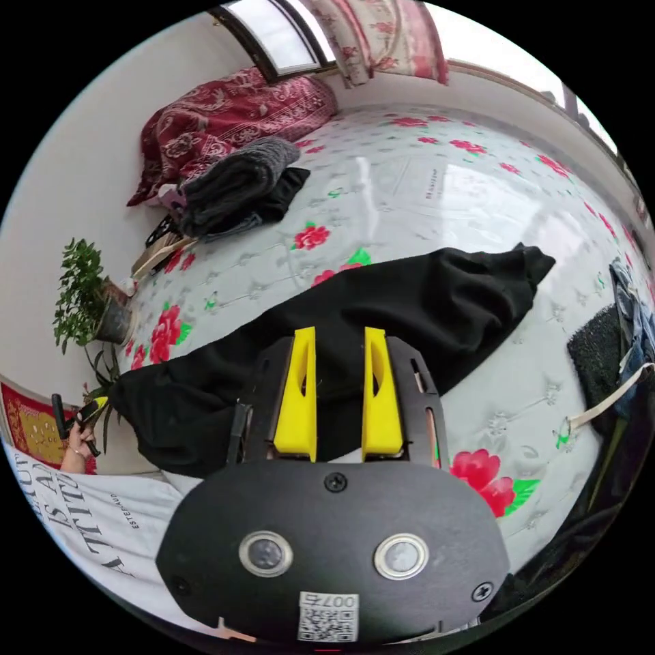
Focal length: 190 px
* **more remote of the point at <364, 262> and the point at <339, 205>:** the point at <339, 205>
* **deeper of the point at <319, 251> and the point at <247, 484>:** the point at <319, 251>
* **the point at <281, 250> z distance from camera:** 0.432 m
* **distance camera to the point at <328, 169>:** 0.527 m
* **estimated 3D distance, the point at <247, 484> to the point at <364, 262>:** 0.369 m
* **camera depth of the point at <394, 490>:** 0.041 m
